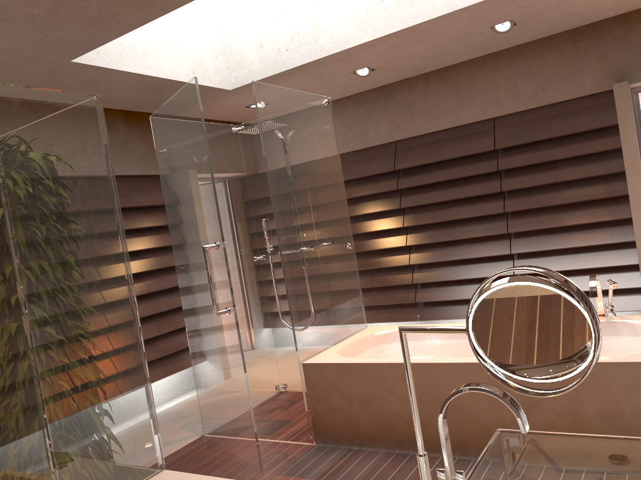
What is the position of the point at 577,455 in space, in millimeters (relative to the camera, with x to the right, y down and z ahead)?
(507, 427, 1095)

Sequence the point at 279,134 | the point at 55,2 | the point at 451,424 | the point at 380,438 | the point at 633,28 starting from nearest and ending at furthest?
1. the point at 55,2
2. the point at 451,424
3. the point at 380,438
4. the point at 279,134
5. the point at 633,28

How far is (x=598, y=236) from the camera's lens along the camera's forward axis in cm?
460

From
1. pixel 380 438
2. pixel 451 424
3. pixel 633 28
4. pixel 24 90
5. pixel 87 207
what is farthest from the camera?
pixel 633 28

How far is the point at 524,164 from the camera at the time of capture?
482 cm

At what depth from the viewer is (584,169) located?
4606 millimetres

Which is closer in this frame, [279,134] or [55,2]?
[55,2]

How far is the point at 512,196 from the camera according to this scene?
4.96m

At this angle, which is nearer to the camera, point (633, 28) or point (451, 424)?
point (451, 424)

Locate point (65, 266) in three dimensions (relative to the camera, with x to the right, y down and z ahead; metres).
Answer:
(-0.72, 0.07, 1.56)

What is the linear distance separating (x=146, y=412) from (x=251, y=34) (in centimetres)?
339

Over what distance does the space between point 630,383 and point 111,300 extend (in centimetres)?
215

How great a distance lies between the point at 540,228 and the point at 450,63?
1.63 m

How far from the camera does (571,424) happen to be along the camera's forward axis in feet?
8.36

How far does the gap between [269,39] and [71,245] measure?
3124 mm

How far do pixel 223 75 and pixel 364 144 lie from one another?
176cm

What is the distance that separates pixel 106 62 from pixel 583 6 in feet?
10.6

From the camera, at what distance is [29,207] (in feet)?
4.90

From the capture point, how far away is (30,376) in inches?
58.0

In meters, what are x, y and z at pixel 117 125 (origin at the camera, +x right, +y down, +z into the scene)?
(-1.76, -1.00, 4.84)

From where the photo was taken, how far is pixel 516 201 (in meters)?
4.93

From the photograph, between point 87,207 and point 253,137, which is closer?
point 87,207

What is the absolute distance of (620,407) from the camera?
2.43m
